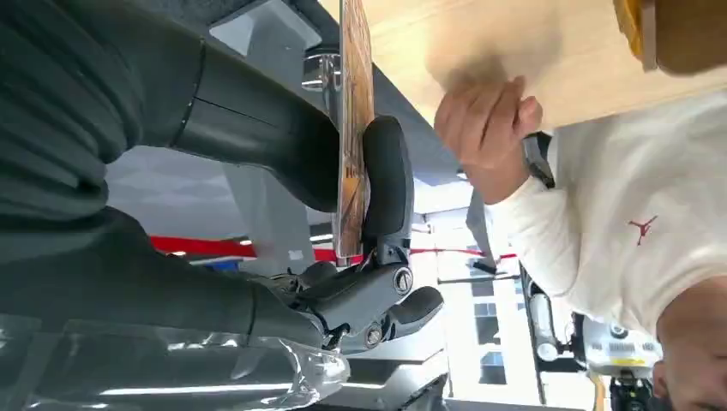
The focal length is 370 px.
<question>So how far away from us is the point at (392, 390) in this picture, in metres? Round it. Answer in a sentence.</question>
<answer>It's roughly 4.40 meters from the lens.</answer>
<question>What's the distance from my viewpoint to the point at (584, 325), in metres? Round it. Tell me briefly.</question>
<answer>Looks like 1.62 meters.</answer>
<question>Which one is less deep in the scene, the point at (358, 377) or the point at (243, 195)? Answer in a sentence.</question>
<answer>The closer one is the point at (243, 195).</answer>
